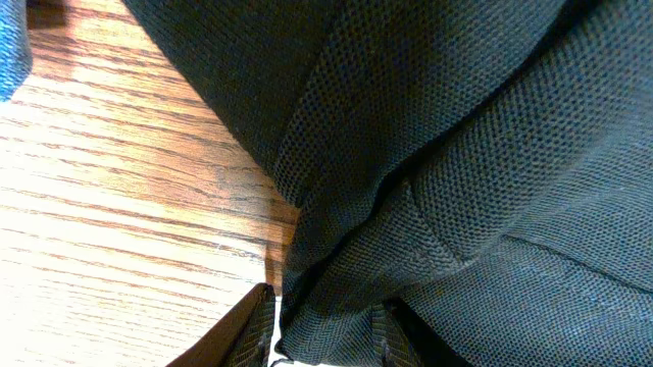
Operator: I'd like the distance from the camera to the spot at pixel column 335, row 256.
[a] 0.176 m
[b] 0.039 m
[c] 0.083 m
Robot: [c] 0.083 m
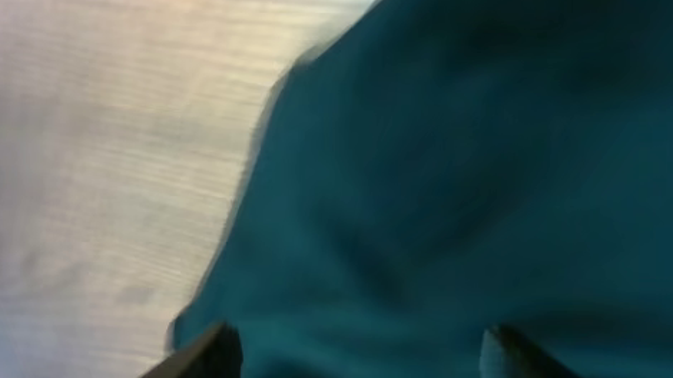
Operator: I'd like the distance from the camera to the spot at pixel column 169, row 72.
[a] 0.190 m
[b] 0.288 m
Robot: [a] 0.190 m
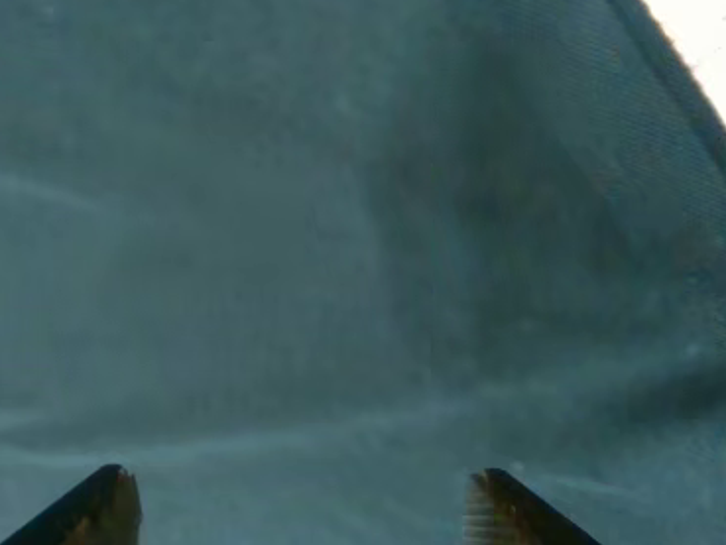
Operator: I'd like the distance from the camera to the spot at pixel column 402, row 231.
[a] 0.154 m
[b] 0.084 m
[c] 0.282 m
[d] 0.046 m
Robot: [a] 0.154 m
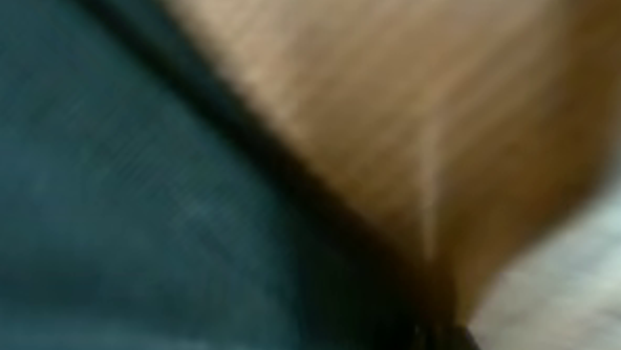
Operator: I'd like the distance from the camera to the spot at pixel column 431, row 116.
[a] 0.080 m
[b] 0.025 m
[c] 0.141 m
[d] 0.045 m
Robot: [a] 0.080 m
